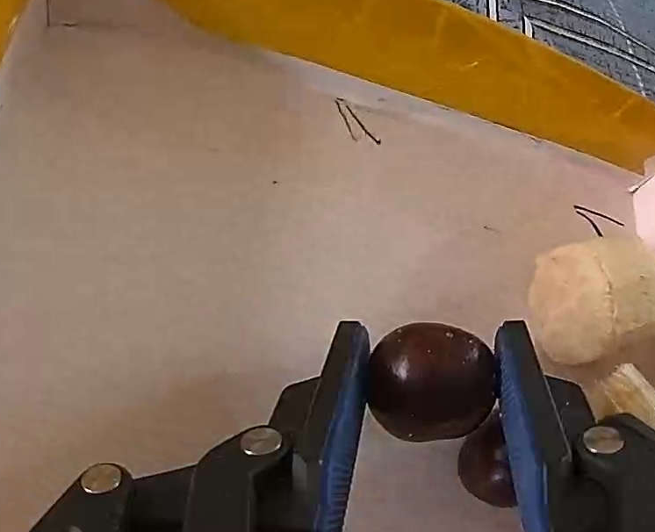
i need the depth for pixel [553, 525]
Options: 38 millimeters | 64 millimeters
64 millimeters

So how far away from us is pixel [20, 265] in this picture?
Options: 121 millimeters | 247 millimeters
121 millimeters

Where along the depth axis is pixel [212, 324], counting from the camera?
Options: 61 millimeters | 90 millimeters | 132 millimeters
132 millimeters

